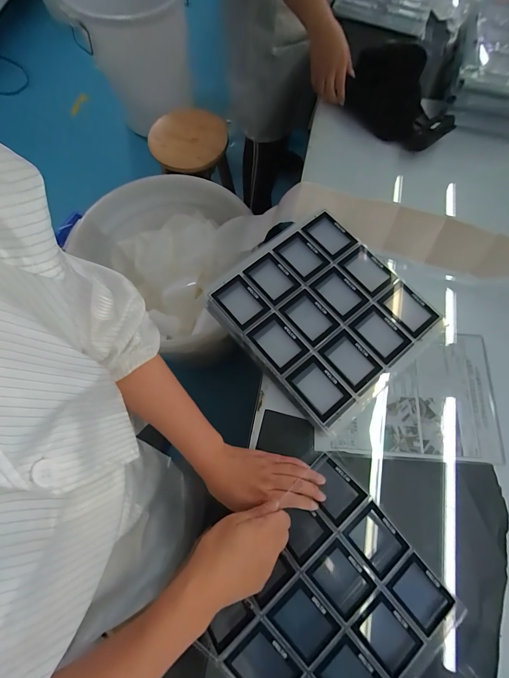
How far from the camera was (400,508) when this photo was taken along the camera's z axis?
469 millimetres

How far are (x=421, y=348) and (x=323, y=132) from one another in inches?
24.76

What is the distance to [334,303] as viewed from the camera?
20.34 inches

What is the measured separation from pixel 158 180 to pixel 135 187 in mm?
79

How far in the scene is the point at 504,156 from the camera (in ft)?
2.532

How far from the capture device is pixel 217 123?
3.555 feet

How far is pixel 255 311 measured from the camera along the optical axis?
1.699 feet

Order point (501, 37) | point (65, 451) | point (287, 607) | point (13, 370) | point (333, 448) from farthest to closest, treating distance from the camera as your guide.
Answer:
point (501, 37), point (333, 448), point (287, 607), point (65, 451), point (13, 370)

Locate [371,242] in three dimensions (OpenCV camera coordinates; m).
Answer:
(0.230, -0.190, 0.612)

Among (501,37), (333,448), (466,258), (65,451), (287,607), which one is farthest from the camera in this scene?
(501,37)

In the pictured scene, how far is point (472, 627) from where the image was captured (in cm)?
43.7

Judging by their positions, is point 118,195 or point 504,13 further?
point 118,195

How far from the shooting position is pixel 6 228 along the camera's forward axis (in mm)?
169

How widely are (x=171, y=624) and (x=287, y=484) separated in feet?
0.647

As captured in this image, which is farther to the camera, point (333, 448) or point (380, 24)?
point (380, 24)

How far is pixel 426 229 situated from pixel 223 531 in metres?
0.567

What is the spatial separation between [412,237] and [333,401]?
1.119 feet

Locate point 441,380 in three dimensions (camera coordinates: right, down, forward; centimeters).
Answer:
(31.6, 7.0, 52.8)

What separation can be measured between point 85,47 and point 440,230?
74.86 inches

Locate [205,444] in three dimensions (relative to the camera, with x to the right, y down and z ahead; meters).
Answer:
(-0.065, 0.140, 0.414)

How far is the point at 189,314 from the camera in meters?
0.991

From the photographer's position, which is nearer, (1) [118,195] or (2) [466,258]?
(2) [466,258]

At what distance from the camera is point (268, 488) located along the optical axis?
0.417m
